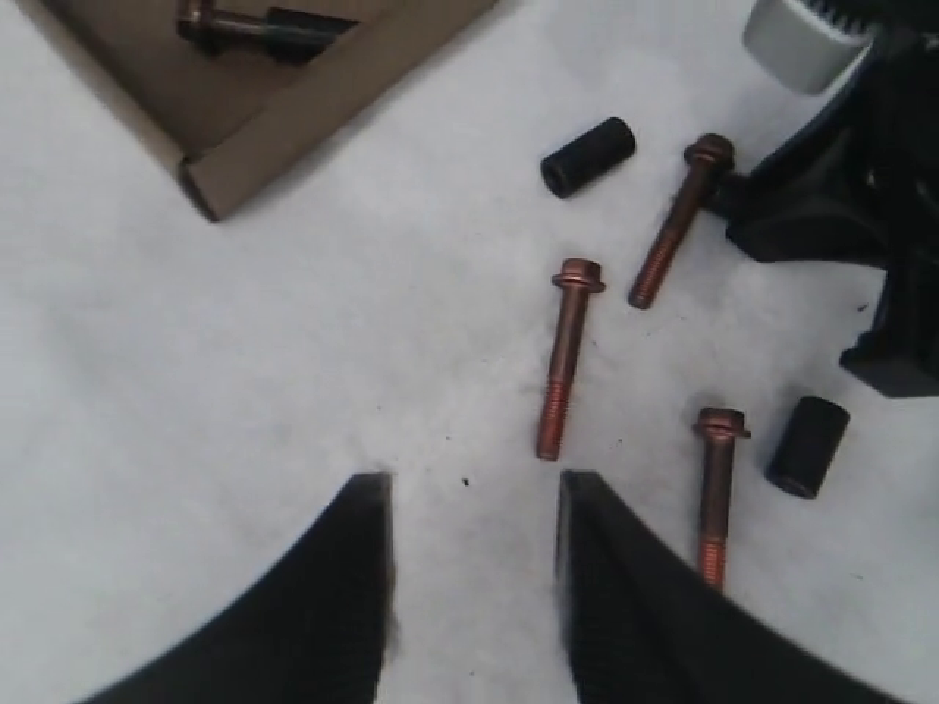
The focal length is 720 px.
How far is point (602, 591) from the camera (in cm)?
8.8
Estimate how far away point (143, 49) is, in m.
0.299
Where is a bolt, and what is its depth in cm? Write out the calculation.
Location: (564, 360)
Endpoints: (537, 434), (585, 259)
Apparent size = √((585 - 537)² + (434 - 259)²) = 181 px
Real size ≈ 7.1 cm
Depth = focal length · real size / apparent size = 720 · 7.1 / 181 = 28.2 cm
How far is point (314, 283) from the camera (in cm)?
28.5
